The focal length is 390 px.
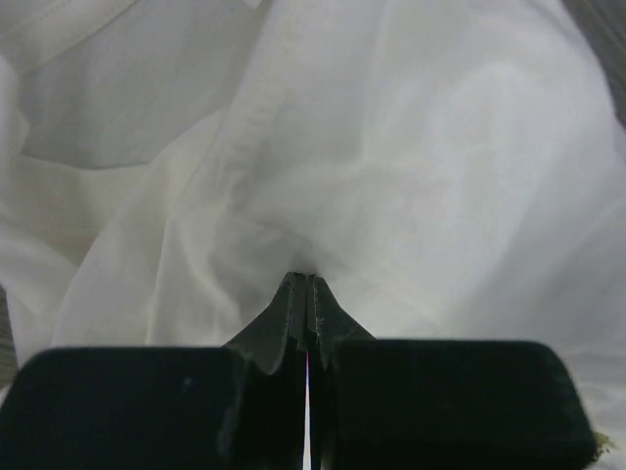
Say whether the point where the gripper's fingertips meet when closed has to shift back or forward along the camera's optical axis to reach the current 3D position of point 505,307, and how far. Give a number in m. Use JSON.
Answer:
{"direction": "forward", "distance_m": 0.029}

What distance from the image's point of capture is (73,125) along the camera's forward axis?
0.12 metres

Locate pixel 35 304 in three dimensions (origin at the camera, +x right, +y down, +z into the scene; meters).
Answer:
(-0.100, 0.024, 0.136)

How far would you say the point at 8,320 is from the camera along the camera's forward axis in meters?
0.14

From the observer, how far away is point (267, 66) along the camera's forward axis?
4.85 inches

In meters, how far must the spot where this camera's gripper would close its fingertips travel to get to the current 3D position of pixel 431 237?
0.05

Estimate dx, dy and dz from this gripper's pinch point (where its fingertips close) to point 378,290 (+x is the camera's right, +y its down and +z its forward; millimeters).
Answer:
(30, 4, 10)

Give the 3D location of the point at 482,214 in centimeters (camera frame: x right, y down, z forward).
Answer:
(6.9, -0.9, 15.6)

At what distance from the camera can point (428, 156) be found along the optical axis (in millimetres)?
144

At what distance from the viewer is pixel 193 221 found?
132mm

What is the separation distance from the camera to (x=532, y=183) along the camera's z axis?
0.16 metres

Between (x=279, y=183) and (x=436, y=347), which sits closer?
(x=436, y=347)

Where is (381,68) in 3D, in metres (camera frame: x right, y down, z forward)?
(0.023, -0.057, 0.130)

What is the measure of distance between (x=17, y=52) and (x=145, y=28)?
36 mm

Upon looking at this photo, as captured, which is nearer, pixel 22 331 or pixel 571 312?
pixel 22 331

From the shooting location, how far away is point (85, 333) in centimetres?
14.2

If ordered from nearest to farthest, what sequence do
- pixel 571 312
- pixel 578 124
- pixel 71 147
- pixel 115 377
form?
1. pixel 115 377
2. pixel 71 147
3. pixel 578 124
4. pixel 571 312

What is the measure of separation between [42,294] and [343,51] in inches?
5.30

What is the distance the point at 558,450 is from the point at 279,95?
11.9cm

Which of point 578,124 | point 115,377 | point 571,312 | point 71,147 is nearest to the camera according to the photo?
point 115,377

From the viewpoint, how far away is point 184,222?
13.2 centimetres

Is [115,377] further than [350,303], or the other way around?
[350,303]

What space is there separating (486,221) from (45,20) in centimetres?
16.6

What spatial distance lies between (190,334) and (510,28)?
162 millimetres

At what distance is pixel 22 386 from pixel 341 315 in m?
0.07

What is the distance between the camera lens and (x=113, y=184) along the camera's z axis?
130 millimetres

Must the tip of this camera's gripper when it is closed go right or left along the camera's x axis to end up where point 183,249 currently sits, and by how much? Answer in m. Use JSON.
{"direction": "left", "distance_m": 0.042}
